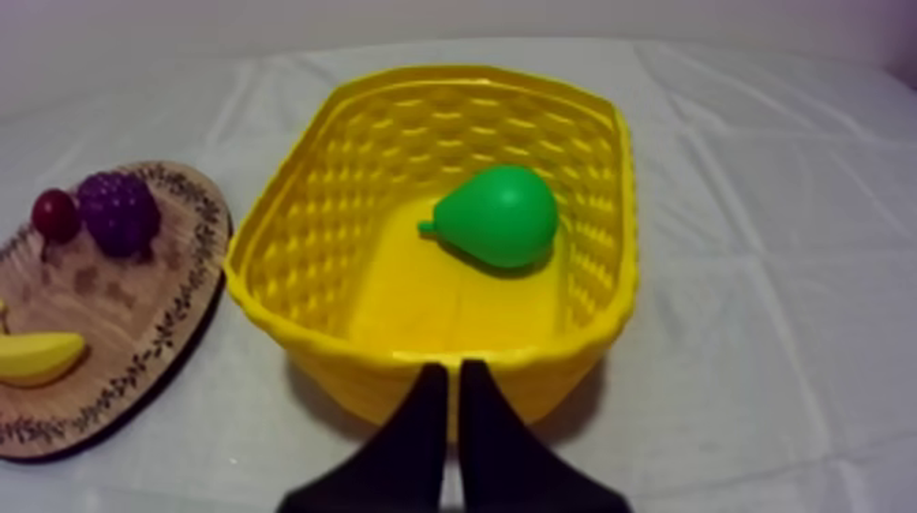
The photo places the round wooden board at a depth of 31.0 cm.
The green pear sits 32.1 cm from the camera.
In this photo, of the banana and the small red fruit, the one closer to the camera is the banana.
The physical width of the green pear comes out to 7.1 cm.
